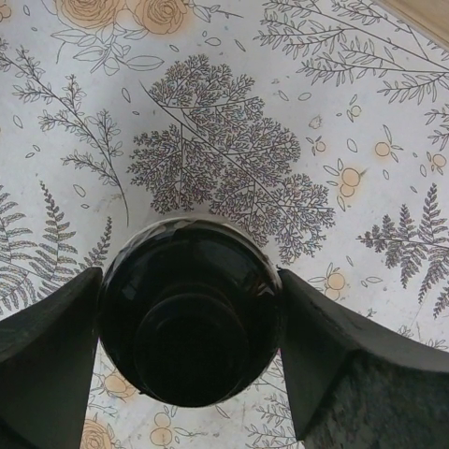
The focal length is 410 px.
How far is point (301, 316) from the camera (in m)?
0.111
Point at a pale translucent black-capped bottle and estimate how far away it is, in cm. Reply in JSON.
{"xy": [191, 285], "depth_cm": 11.1}
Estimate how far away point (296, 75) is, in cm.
22.6
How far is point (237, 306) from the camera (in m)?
0.114
